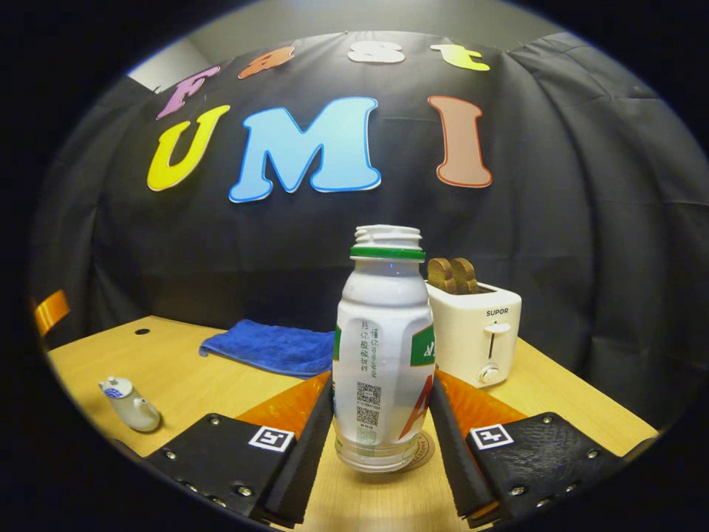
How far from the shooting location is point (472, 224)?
466 millimetres

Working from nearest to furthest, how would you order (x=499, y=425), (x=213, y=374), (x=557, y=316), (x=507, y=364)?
(x=499, y=425) → (x=507, y=364) → (x=213, y=374) → (x=557, y=316)

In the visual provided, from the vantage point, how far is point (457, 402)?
8.8 cm

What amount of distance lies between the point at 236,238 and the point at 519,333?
2.433 ft

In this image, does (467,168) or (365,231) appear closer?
(365,231)

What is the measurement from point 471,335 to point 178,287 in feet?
2.401

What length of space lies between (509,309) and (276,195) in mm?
491

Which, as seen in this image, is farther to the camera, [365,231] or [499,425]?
[365,231]

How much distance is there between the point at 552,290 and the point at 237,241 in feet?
2.541

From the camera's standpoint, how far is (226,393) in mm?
276

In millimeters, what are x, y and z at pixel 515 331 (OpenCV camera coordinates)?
(217, 101, 255)

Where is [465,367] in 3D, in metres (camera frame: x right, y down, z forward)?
(0.145, 0.154, 0.260)

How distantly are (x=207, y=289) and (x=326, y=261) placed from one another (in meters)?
0.346

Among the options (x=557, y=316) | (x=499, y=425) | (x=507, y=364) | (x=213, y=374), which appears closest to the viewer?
(x=499, y=425)

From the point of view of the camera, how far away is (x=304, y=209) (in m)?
0.470

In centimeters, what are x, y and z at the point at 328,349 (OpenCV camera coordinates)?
(-5.1, 17.2, 40.2)

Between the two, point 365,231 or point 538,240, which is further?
point 538,240

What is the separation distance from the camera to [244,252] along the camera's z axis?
500 mm

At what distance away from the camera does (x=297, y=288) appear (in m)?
0.505

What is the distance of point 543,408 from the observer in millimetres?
182

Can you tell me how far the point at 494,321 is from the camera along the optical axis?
24.9 centimetres

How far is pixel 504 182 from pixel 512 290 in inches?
11.86

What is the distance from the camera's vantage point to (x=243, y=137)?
46.5 centimetres
